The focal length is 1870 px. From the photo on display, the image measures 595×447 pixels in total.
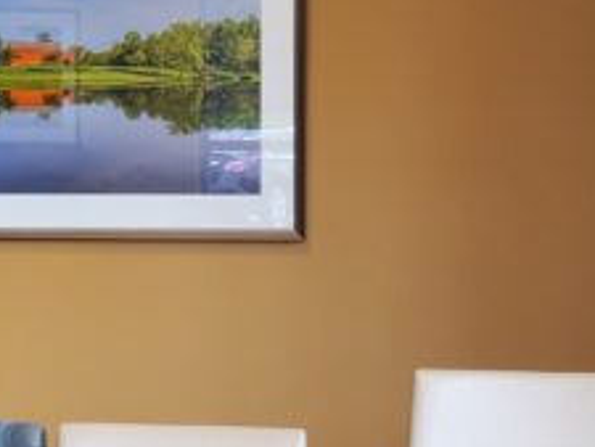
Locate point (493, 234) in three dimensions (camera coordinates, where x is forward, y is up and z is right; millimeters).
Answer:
(5478, -31, 571)

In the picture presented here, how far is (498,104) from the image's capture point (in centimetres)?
548

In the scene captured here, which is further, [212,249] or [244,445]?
[212,249]

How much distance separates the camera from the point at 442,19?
548cm

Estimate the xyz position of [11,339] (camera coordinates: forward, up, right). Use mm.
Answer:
(5605, -351, -863)

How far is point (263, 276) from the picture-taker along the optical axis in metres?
5.54

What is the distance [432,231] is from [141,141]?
901mm

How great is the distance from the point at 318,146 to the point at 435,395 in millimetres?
1268

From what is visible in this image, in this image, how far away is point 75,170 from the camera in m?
5.55

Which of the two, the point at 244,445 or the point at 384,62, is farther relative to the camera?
the point at 384,62

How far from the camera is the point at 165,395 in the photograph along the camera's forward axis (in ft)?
18.3

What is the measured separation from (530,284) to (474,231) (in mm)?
223

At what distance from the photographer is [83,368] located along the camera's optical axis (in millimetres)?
5586

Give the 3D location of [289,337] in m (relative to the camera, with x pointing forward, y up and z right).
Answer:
(5.53, -0.34, -0.02)

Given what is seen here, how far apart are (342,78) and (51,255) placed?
1.02m

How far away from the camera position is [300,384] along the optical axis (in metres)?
5.53

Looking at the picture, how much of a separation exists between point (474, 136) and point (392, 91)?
0.27 m

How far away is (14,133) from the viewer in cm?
556

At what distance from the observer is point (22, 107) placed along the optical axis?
5564 mm

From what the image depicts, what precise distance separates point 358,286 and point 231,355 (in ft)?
1.41
